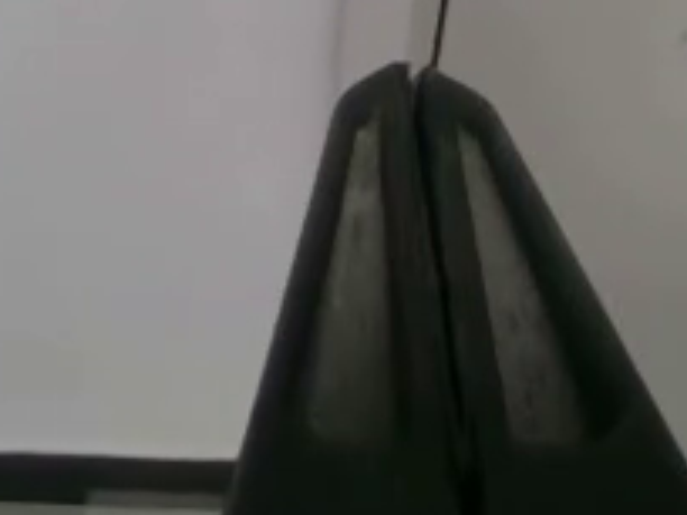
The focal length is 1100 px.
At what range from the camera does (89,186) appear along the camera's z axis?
717 millimetres

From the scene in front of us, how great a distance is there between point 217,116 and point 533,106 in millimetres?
350

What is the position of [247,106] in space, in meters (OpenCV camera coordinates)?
(-0.061, -0.095, 0.678)

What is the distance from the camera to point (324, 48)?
0.65 metres

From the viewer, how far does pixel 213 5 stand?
2.065 feet

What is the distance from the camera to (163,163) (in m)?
0.71

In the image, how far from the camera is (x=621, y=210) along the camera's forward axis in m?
0.40

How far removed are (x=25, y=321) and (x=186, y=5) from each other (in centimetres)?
29.5

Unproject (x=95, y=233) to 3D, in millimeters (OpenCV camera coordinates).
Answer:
(-169, -17, 745)

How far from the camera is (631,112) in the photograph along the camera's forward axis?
373mm

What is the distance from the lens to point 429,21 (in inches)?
13.19

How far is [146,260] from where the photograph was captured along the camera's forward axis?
0.76 metres

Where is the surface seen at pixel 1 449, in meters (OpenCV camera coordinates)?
(-0.277, 0.153, 0.899)

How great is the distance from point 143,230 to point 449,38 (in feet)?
1.44

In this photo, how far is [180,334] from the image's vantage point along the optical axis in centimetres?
81.7
